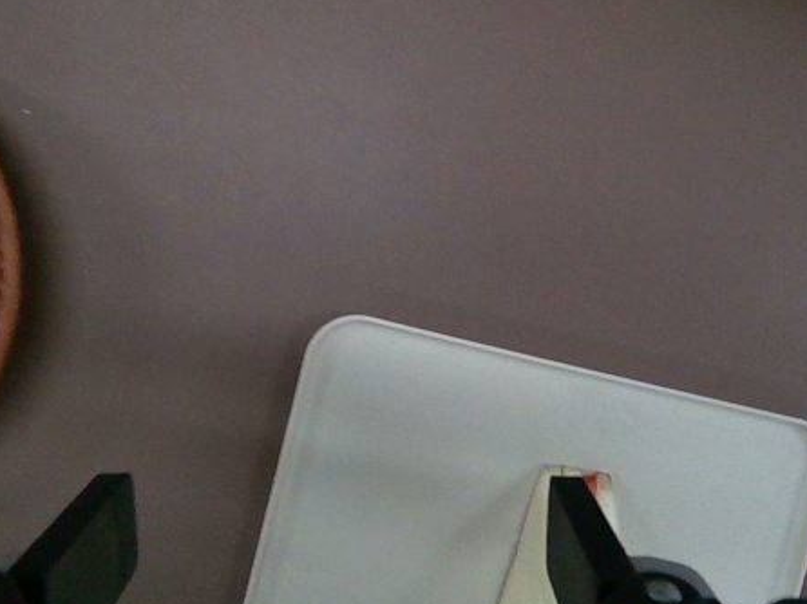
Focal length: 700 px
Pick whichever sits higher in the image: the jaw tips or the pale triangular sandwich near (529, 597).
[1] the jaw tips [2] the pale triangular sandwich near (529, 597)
[1] the jaw tips
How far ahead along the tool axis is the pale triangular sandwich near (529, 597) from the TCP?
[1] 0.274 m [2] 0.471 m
[1] 0.274 m
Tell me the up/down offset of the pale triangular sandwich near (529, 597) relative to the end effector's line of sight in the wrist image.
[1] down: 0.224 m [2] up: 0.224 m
[1] down: 0.224 m
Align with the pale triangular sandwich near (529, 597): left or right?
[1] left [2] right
[2] right
